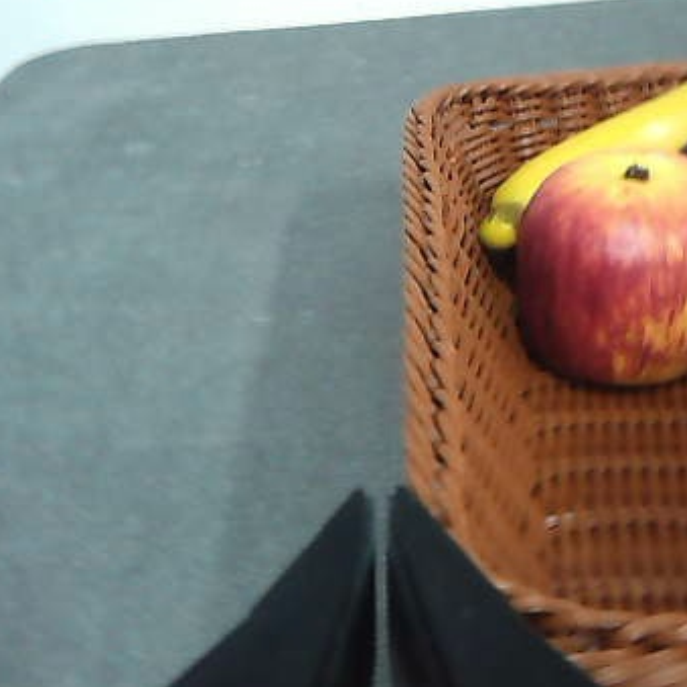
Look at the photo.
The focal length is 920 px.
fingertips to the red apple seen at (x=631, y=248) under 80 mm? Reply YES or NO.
NO
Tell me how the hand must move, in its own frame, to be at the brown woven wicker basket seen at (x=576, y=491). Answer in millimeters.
Right 56 mm / down 78 mm / forward 128 mm
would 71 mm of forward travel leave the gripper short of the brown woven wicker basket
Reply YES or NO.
YES
